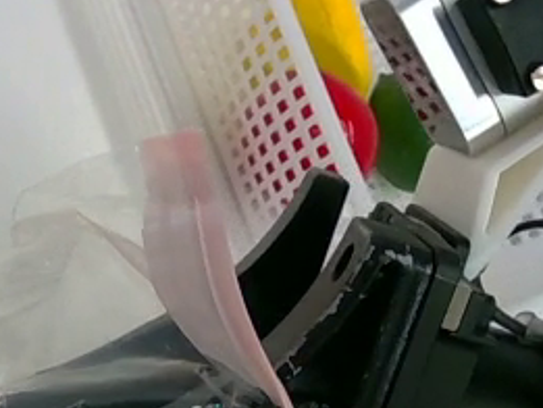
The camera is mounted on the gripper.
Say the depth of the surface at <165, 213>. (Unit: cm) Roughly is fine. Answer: 16 cm
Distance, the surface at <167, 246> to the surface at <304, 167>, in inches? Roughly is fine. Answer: 10 in
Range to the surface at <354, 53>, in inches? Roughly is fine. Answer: 22 in
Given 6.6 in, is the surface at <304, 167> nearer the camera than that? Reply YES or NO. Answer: NO
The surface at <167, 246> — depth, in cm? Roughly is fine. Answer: 15 cm
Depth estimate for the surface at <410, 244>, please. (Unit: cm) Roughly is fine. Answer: 16 cm
